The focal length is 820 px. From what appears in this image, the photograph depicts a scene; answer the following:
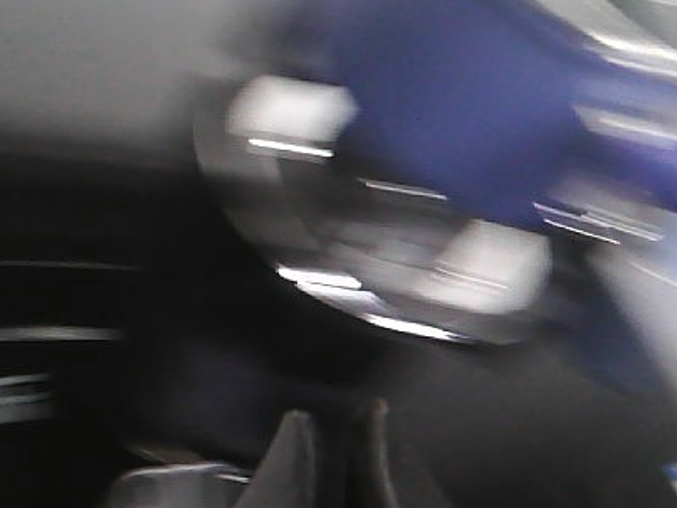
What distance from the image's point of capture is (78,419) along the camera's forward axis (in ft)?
0.832

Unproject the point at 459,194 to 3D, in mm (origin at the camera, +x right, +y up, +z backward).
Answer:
(47, 23, -320)

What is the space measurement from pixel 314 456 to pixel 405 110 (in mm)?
224

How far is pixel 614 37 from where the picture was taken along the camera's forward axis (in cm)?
28.6

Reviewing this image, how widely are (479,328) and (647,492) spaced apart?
10.6 centimetres

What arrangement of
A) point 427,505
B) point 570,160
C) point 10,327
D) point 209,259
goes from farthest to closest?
point 209,259, point 570,160, point 10,327, point 427,505

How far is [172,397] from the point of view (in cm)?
27.6

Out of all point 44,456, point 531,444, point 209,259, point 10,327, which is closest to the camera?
point 44,456

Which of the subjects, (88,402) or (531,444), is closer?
(88,402)

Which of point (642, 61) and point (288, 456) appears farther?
point (642, 61)

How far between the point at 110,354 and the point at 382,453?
197 mm

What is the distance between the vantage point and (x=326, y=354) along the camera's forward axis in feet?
1.059

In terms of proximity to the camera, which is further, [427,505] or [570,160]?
[570,160]

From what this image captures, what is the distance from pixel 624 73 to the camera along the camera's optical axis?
27.9 cm

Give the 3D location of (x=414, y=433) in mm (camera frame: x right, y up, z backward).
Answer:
(29, -69, -322)

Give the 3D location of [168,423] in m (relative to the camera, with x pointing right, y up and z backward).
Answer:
(-0.055, -0.055, -0.269)

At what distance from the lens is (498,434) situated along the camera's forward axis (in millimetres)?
347

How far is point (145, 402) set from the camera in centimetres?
26.9

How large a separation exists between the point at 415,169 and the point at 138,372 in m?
0.129

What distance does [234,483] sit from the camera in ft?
0.873

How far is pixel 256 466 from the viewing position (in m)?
0.275

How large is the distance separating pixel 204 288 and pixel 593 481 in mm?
190

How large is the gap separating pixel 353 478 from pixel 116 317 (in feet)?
0.670
